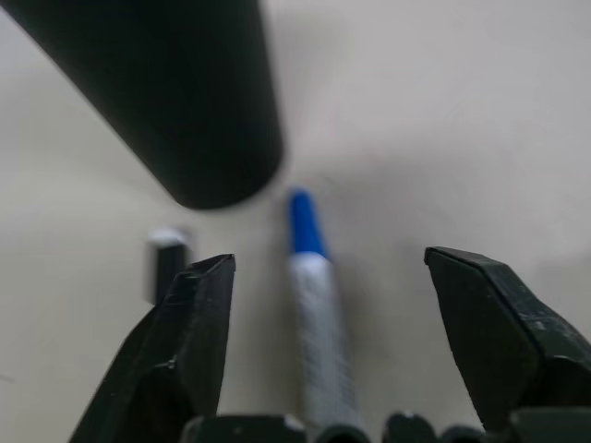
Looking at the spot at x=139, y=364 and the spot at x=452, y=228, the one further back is the spot at x=452, y=228.
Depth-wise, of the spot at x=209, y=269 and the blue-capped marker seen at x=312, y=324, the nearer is the spot at x=209, y=269.
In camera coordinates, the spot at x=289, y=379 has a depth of 0.121 metres.
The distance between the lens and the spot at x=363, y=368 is 0.117 metres.
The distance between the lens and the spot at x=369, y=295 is 0.130 metres.
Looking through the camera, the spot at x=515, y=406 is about 0.064 metres away.
